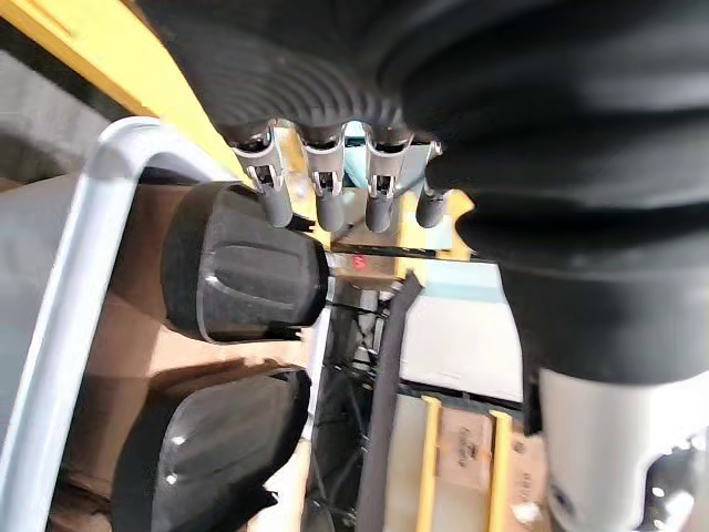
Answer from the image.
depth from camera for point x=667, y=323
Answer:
47 mm, roughly.
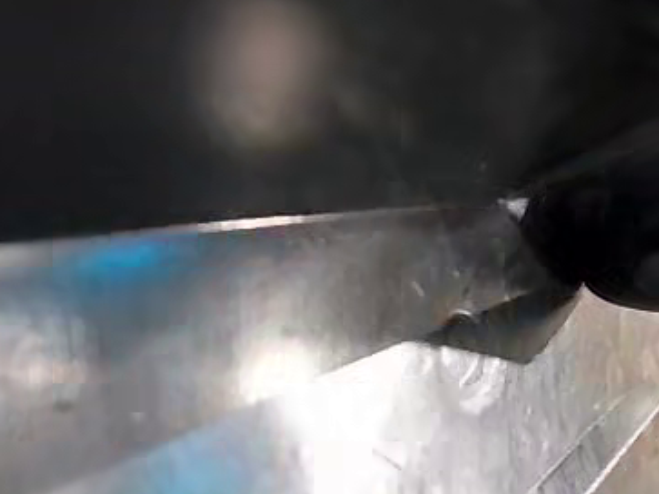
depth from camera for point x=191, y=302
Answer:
86 mm, roughly.
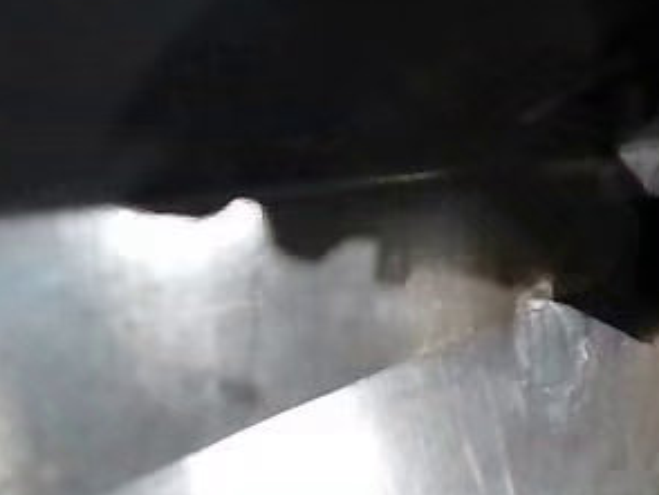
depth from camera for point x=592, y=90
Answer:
92 mm, roughly.
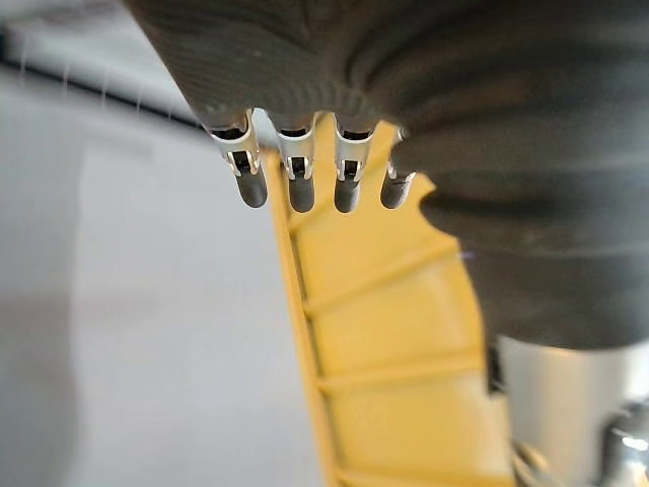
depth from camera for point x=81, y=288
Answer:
679 mm, roughly.
